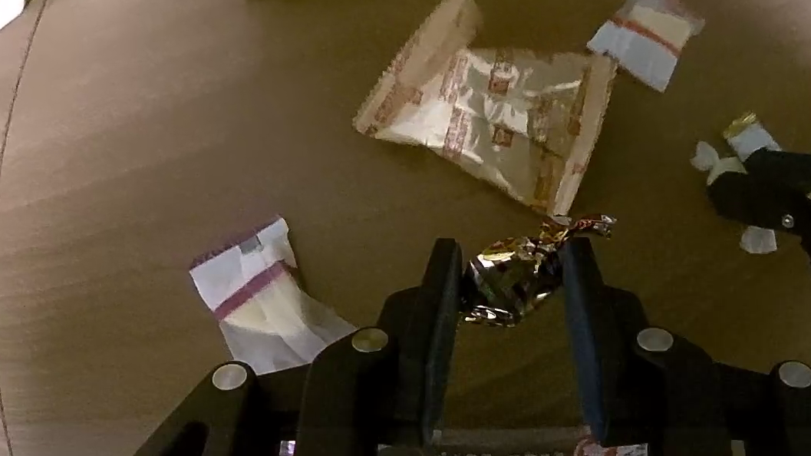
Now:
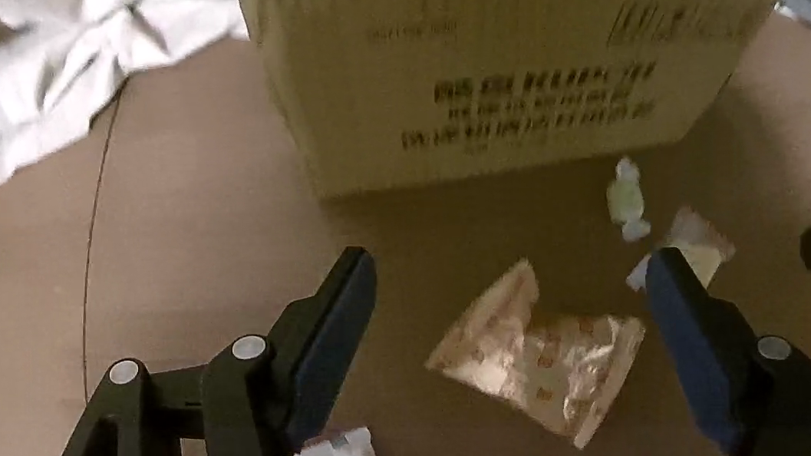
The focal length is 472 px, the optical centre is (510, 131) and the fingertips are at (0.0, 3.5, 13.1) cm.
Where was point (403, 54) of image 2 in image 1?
out of view
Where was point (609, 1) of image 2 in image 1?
out of view
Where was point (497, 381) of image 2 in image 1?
[441, 123]
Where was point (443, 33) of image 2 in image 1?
out of view
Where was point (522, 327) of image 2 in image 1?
[464, 46]
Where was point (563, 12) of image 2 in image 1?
out of view
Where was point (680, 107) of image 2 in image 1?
out of view
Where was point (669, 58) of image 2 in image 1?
out of view
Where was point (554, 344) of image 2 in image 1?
[506, 65]
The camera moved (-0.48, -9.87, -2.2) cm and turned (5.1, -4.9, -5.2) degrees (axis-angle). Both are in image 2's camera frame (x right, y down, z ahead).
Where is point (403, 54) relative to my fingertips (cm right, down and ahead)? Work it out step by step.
In image 1: out of view, so can't triangulate
Estimated depth ≈ 16.6 cm
Right of the camera ≈ -3.9 cm
Down from the camera ≈ -2.8 cm
From the fingertips = (right, down, depth) - fingertips = (-3.9, -2.8, 16.6) - (0.0, 3.5, 13.1) = (-3.9, -6.3, 3.5) cm
Between the fingers? no
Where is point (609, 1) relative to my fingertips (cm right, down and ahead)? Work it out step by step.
In image 1: out of view, so can't triangulate
Estimated depth ≈ 16.9 cm
Right of the camera ≈ 3.7 cm
Down from the camera ≈ -4.8 cm
From the fingertips = (right, down, depth) - fingertips = (3.7, -4.8, 16.9) - (0.0, 3.5, 13.1) = (3.7, -8.3, 3.8) cm
Between the fingers? no
